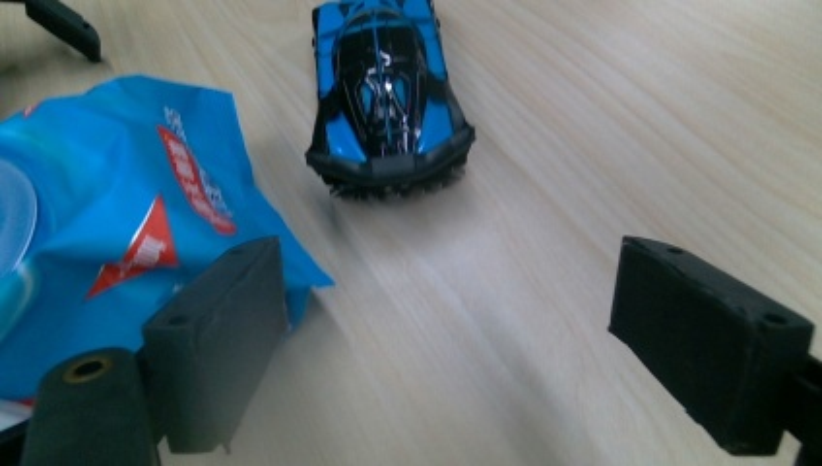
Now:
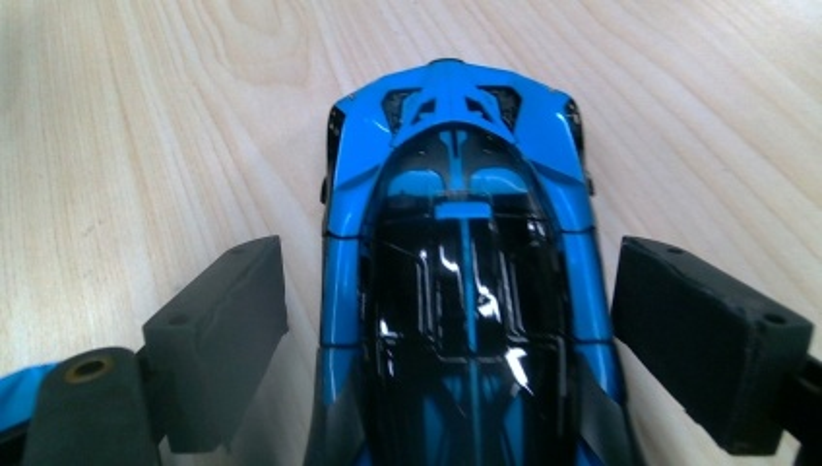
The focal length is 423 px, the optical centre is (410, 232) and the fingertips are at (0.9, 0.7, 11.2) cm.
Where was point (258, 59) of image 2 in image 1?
[269, 11]
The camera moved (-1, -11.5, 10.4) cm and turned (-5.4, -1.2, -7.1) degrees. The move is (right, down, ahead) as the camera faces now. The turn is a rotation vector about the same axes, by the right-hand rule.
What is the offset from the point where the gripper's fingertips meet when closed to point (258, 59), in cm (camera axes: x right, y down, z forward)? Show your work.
Match in image 1: (269, 11)
Lens distortion: small
Corrected for the turn = (269, 11) rotated by (5.4, 1.2, 7.1) degrees = (303, -57)
Disparity in y = -57 - 59 = -116 px
Pixels from centre = -57 - 232 = -289 px
Depth = (focal length * move down - pixels from centre * move ahead) / disparity = (423 * (-11.5) - (-289) * 10.4) / (-116) = (-4864.5 - (-3005.6)) / (-116) = -1858.9 / (-116) = 16.0 cm
Right of the camera = (x - centre x) * depth / focal length = (258 - 410) * 16.0 / 423 = -5.7 cm
Down from the camera = (y - centre y) * depth / focal length = (59 - 232) * 16.0 / 423 = -6.5 cm
From the fingertips = (right, down, depth) - fingertips = (-5.7, -6.5, 16.0) - (0.9, 0.7, 11.2) = (-6.6, -7.2, 4.8) cm
Between the fingers? no
